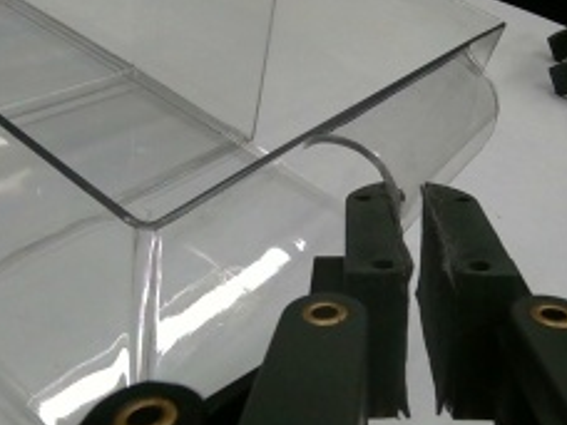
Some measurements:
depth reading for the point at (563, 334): 0.063 m
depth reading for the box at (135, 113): 0.271 m
